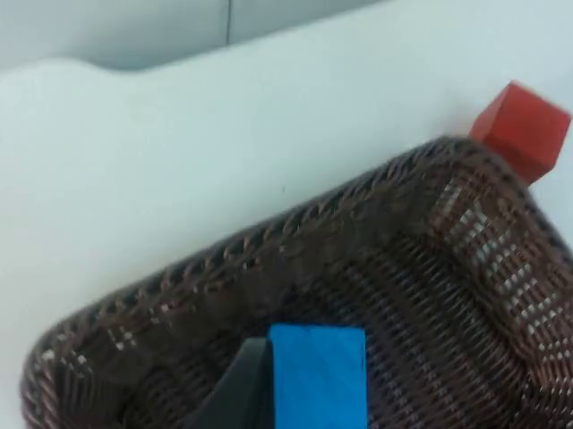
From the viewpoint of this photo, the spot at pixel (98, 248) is 34.4 cm away.
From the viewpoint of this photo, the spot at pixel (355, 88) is 41.5 cm away.
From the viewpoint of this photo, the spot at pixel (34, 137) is 36.2 cm away.
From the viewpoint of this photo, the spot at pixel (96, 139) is 36.8 cm away.
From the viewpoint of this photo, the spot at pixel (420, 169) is 32.1 cm away.
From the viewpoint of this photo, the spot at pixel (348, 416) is 26.5 cm away.
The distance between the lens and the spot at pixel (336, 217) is 30.6 cm.
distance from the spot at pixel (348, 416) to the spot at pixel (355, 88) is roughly 24.7 cm
